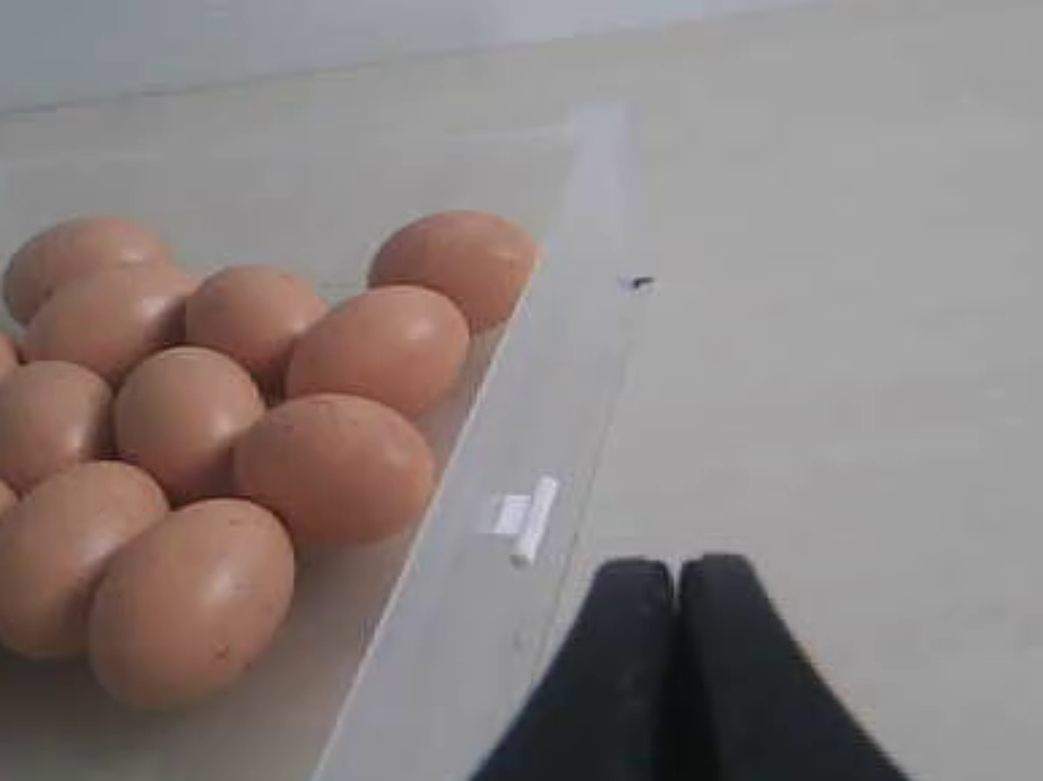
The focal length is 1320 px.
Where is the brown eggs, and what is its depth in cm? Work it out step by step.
Pixel: (192, 421)
Edge pixels: (157, 480), (215, 350)
Size in the image = sqrt((215 - 157)**2 + (480 - 350)**2) = 142 px
Physical size ~ 4.3 cm
Distance from the camera = focal length * physical size / size in the image = 1320 * 4.3 / 142 = 40.0 cm
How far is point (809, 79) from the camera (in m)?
0.62
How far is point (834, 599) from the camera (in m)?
0.35
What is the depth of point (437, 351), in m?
0.41
